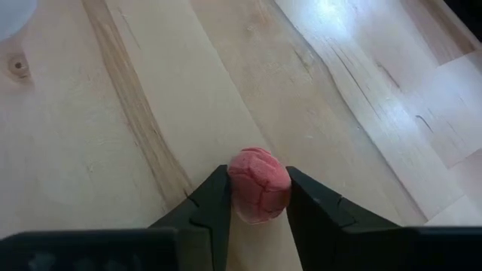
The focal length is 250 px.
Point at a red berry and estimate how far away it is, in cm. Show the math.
Position in the image: (257, 184)
Opposite edges: (254, 147), (266, 221)
Size in pixels = sqrt((266 - 254)^2 + (221 - 147)^2) = 75 px
Physical size ≈ 2.8 cm
Distance = focal length * physical size / size in pixels = 250 * 2.8 / 75 = 9.3 cm
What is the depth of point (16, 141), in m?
0.10
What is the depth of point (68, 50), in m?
0.12
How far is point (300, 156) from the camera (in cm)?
11.9
